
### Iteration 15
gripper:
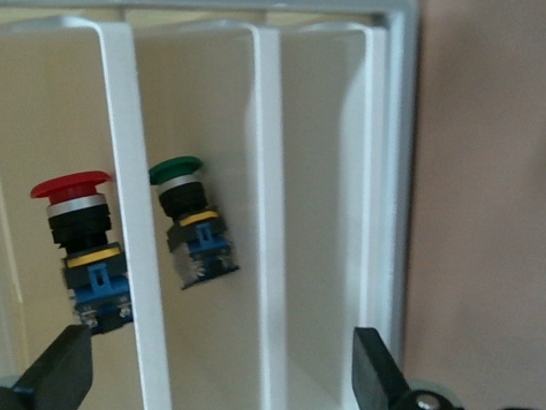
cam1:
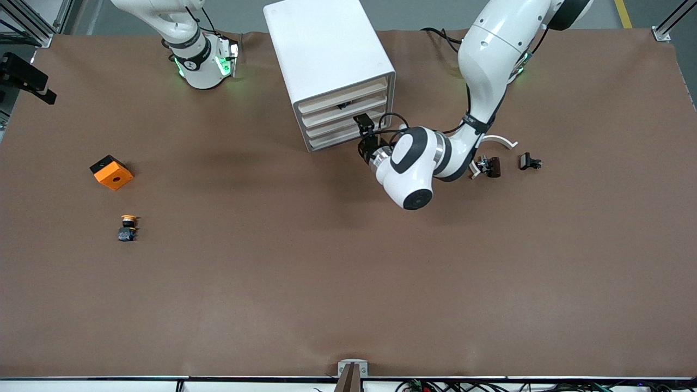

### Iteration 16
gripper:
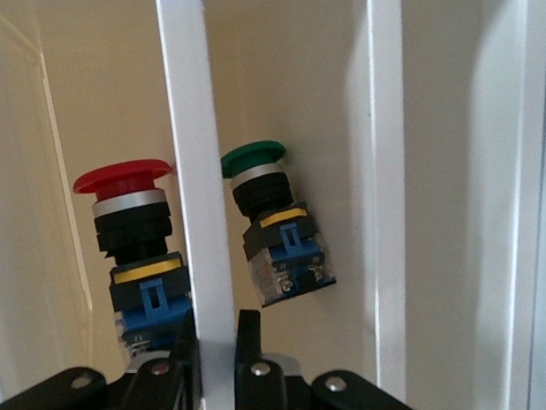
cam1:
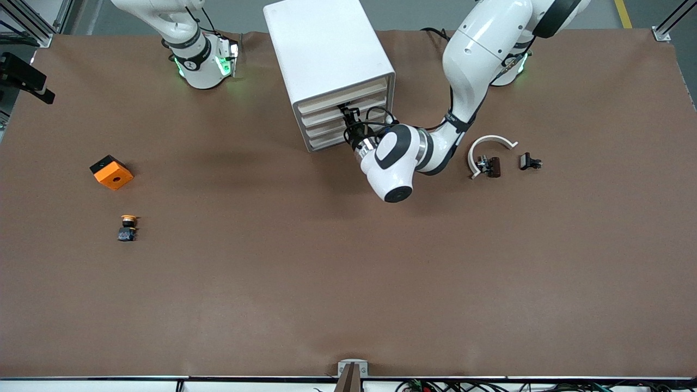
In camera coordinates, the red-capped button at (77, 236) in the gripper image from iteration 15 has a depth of 0.22 m.
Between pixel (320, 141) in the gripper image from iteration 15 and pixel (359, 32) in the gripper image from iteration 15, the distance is 0.07 m.
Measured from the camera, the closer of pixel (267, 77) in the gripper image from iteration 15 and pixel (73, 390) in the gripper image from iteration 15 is pixel (73, 390) in the gripper image from iteration 15.
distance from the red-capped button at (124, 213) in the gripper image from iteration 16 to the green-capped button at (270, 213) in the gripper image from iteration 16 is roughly 0.07 m
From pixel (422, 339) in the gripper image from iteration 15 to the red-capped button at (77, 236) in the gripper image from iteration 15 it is 0.20 m.
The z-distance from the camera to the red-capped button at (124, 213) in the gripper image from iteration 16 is 0.17 m.
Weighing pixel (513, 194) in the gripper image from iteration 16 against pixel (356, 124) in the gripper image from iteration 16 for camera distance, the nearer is pixel (356, 124) in the gripper image from iteration 16.
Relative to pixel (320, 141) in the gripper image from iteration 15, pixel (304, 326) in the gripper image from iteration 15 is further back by 0.06 m.
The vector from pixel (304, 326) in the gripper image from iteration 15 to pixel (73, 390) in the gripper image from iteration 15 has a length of 0.22 m.
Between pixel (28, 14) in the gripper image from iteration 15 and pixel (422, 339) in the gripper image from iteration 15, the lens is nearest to pixel (28, 14) in the gripper image from iteration 15.
